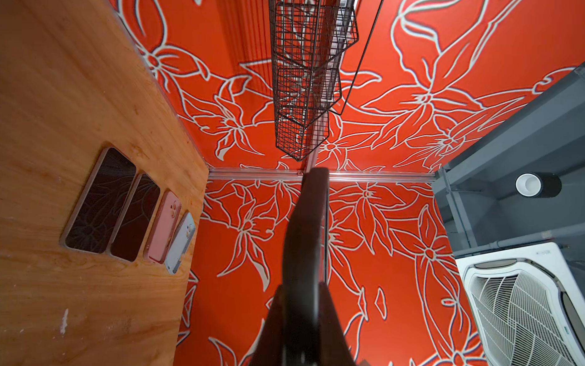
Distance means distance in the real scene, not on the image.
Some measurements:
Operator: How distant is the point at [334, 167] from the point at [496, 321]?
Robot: It's about 206.3cm.
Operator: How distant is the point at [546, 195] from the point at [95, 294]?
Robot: It's about 225.4cm.
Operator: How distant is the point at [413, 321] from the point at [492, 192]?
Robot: It's about 286.5cm.
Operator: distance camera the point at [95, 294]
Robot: About 33.4cm from the camera.
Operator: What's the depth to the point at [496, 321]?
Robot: About 172.7cm.
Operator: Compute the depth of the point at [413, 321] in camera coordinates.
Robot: I'd say 70.0cm.
